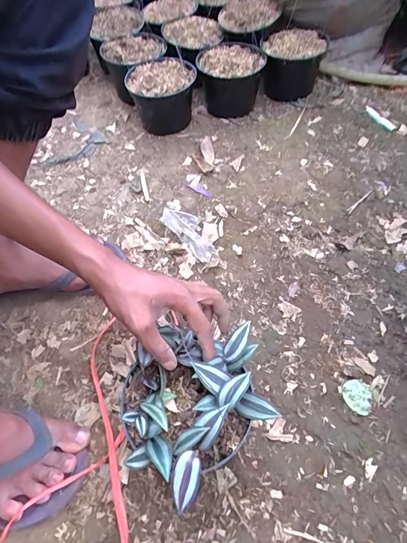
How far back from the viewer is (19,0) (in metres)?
0.344

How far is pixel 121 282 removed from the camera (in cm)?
37.3

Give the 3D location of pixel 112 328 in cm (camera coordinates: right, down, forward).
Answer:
(-14.3, 8.9, 56.2)

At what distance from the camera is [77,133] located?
0.810 m

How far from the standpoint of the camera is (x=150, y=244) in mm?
633

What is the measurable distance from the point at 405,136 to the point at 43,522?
2.987 feet

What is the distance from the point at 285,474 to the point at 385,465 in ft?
0.415

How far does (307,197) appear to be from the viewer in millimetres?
678

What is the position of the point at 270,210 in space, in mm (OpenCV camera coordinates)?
(126, -114, 672)

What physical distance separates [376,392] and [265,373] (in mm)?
152

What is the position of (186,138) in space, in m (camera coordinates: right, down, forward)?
(-0.037, -0.293, 0.783)

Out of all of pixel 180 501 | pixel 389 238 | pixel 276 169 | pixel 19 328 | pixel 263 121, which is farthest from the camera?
pixel 263 121

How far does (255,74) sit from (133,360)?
23.75 inches

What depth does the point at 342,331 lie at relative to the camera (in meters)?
0.539

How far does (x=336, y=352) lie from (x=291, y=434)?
5.39 inches

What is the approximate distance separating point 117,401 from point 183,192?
1.326 feet

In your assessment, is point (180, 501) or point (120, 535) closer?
point (180, 501)

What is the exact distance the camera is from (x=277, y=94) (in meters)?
0.835

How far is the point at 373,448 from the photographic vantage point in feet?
1.511

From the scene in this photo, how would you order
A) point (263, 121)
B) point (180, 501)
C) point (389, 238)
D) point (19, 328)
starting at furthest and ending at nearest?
point (263, 121)
point (389, 238)
point (19, 328)
point (180, 501)

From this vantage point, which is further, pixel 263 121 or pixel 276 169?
pixel 263 121

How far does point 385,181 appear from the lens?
69.7 centimetres
